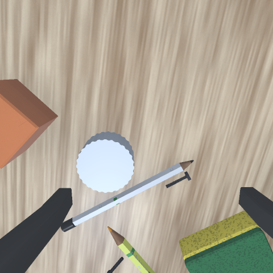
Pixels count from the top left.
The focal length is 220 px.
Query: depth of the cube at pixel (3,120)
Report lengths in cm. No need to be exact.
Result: The depth is 12 cm.
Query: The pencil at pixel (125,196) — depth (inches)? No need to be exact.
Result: About 7 in from the camera.
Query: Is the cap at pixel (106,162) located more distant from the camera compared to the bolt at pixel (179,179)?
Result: no
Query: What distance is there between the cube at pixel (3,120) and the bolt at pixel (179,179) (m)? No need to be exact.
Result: They're about 0.13 m apart.
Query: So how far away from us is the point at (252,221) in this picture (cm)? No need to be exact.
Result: 17 cm, roughly.
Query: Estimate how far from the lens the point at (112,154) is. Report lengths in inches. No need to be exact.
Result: 6 in from the camera.
